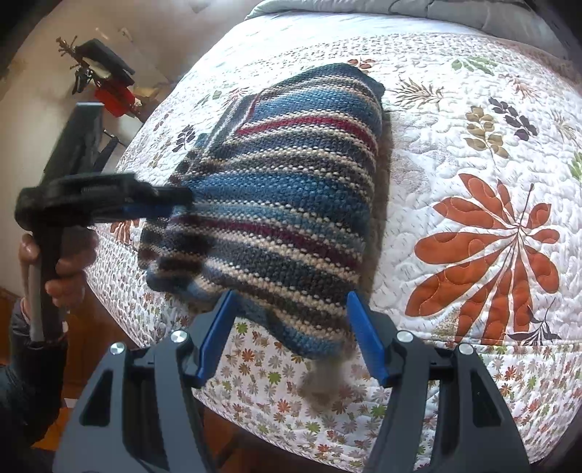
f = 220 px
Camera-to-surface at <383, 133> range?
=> 21.8 cm
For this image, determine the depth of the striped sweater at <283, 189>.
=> 15.0 cm
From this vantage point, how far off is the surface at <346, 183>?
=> 14.4 cm
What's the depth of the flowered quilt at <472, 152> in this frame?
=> 16.4 cm
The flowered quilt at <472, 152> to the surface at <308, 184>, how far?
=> 18.8 cm
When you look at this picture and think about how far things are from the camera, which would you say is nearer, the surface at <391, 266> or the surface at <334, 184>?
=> the surface at <334, 184>
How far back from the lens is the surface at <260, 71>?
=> 45.4 cm
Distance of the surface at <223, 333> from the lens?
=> 9.7 cm
